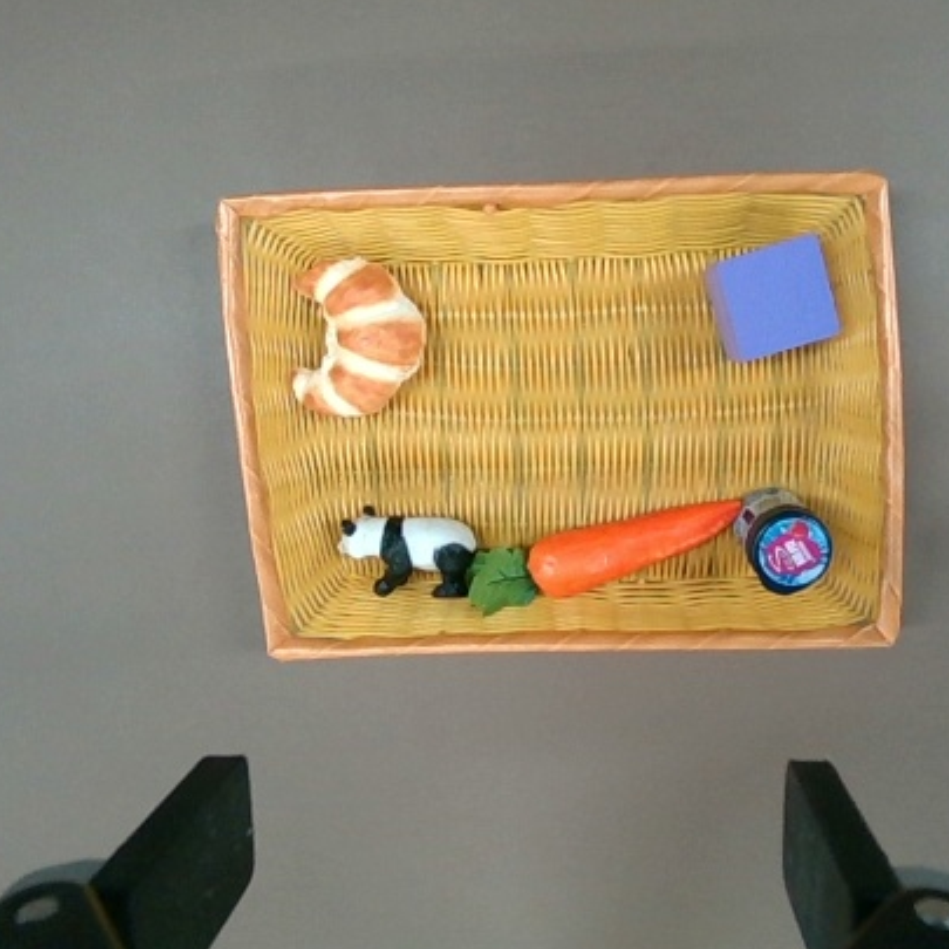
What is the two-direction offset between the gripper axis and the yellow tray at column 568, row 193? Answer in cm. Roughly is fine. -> You'd move 1 cm right and 19 cm up.
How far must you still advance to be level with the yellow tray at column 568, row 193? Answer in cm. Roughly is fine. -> Looks like 38 cm.
